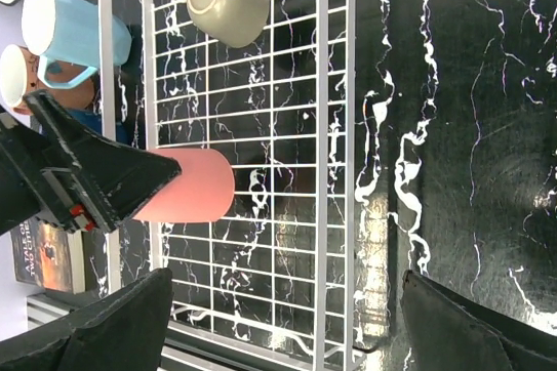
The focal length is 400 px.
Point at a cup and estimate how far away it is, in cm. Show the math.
Location: (227, 6)
Opposite edges: (189, 12), (268, 12)
Size in the image = 268 − 189 = 79 px
True size ≈ 7.2 cm
Distance = focal length × true size / size in the image = 400 × 7.2 / 79 = 36.5 cm
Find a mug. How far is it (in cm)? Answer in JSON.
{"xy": [57, 22], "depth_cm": 46.0}
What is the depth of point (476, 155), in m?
0.326
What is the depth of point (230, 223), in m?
0.480
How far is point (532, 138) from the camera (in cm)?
30.3
